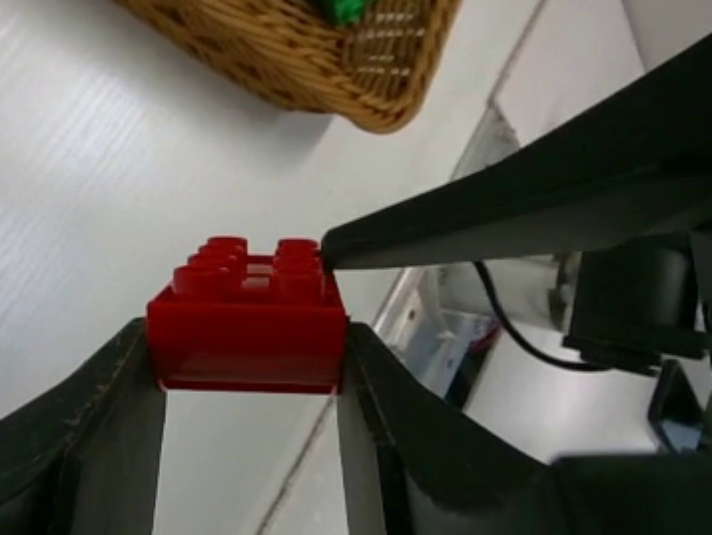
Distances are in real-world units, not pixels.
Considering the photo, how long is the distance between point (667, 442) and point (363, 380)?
846 millimetres

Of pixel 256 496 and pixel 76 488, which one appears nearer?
pixel 76 488

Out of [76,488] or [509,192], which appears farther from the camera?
[509,192]

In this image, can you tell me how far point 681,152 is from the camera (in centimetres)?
11.6

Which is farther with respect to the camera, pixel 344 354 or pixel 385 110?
pixel 385 110

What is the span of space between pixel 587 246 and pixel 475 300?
344mm

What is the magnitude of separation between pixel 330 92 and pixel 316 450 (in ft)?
0.688

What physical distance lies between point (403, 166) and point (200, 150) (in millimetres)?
159

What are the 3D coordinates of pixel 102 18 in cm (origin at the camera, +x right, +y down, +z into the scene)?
(-10.5, -10.3, 31.2)

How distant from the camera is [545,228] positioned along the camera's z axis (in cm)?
14.2

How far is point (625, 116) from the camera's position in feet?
0.400

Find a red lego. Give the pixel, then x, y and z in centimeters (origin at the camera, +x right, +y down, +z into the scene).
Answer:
(246, 322), at (-1.8, 0.9, 12.5)

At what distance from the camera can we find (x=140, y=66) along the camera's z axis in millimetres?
330

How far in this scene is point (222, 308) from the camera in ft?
0.407

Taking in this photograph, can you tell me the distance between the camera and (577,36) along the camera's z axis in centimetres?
62.2

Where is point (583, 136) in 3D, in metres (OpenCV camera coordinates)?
(0.036, -0.021, 0.126)

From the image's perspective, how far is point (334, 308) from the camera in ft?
0.419

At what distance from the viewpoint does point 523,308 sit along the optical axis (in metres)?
0.485
